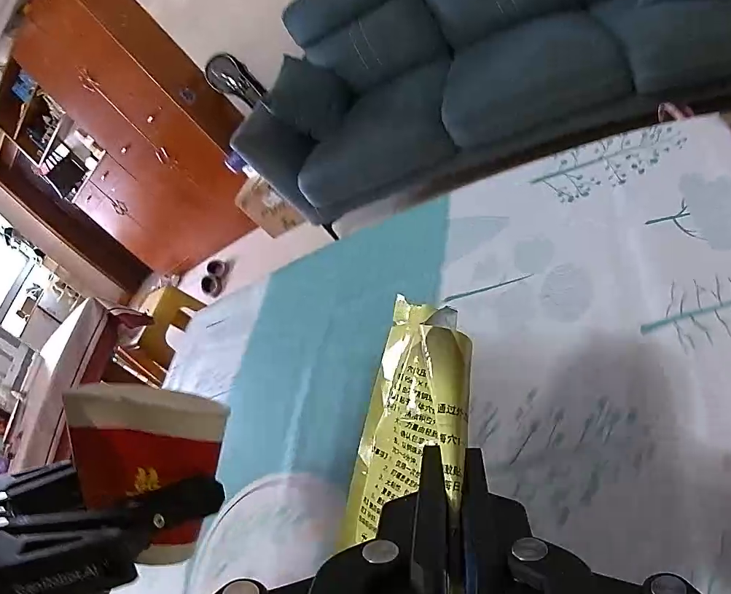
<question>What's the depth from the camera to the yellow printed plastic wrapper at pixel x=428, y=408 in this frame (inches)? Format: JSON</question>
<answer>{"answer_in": 4.9}</answer>
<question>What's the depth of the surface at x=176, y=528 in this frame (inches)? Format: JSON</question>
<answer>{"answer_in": 6.3}</answer>
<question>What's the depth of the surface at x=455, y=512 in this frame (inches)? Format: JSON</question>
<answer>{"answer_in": 3.7}</answer>
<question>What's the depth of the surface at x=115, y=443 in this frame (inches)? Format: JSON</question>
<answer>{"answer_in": 6.5}</answer>
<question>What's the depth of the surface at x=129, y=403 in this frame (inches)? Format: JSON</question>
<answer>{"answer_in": 6.6}</answer>
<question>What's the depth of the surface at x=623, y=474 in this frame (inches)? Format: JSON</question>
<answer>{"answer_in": 6.4}</answer>
